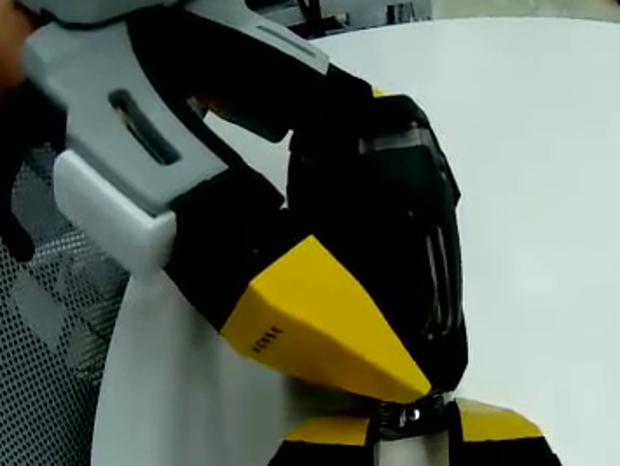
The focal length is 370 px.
Please compute the straight-line distance between the surface at 467,198 and the blade at pixel 416,411.
A) 3 inches
B) 4 inches
B) 4 inches
Which is closest to the camera between the blade at pixel 416,411 and the surface at 608,241?
A) the surface at 608,241
B) the blade at pixel 416,411
B) the blade at pixel 416,411
Report the depth value at the surface at 439,11.
A) 61 inches
B) 36 inches
C) 102 inches
C) 102 inches
How far back from the lens is the surface at 151,121?
A) 2 inches
B) 6 inches
C) 3 inches
D) 1 inch
C) 3 inches
